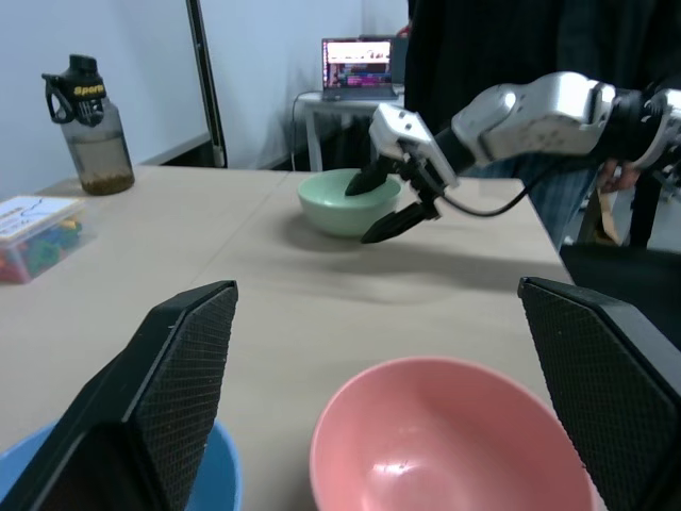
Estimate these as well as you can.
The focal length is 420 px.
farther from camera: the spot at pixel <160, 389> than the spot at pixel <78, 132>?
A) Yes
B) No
B
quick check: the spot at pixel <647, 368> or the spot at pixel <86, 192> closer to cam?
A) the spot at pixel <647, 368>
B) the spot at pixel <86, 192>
A
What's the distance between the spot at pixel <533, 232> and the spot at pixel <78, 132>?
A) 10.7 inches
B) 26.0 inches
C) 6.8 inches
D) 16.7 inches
B
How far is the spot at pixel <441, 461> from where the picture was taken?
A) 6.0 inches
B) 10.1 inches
B
